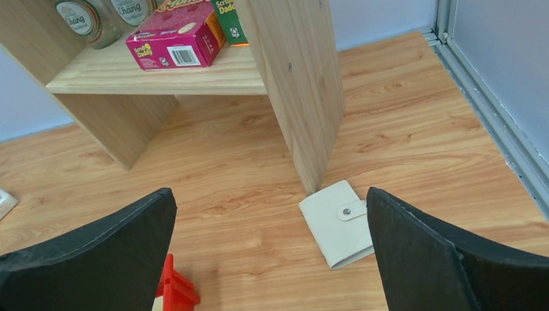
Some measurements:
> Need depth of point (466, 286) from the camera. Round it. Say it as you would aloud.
seven centimetres
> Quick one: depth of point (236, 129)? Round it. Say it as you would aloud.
sixty-three centimetres
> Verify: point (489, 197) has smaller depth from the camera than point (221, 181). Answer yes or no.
yes
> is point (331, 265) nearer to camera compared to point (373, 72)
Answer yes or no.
yes
